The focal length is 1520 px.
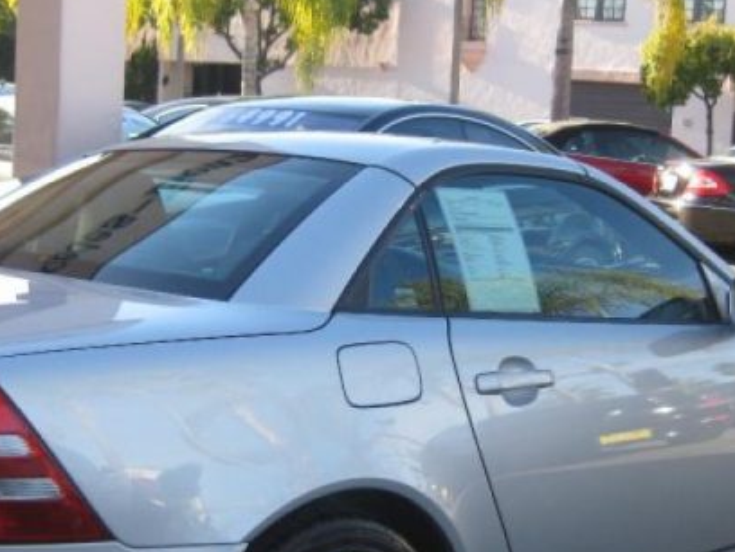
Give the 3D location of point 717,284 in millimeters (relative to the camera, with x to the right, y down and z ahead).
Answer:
(1019, 25, 4480)

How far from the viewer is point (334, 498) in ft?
10.6

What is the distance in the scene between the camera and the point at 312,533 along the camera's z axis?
124 inches

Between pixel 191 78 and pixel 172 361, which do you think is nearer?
pixel 172 361

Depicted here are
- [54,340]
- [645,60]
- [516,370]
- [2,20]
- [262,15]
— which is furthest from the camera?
[2,20]

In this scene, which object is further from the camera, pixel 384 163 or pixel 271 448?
pixel 384 163

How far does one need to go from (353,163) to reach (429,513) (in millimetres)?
939

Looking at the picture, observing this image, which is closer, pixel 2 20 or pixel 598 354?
pixel 598 354

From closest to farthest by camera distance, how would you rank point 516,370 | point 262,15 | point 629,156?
point 516,370
point 629,156
point 262,15

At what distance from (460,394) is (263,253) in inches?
21.9

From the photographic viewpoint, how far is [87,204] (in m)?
4.08

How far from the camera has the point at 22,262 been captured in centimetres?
386

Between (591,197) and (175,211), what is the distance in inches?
47.2

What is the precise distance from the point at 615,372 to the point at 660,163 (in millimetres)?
14291

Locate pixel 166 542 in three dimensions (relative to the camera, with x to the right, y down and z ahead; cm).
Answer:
(-39, 51, 291)

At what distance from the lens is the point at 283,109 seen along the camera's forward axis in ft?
29.7

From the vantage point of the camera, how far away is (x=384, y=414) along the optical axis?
3332 mm

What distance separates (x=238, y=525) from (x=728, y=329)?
1.94 meters

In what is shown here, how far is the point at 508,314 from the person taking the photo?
382 centimetres

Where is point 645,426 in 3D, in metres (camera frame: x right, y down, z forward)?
(0.72, 0.39, 3.96)

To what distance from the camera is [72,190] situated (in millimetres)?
4247

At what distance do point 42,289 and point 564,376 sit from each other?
1.29 m

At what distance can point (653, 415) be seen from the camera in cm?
399
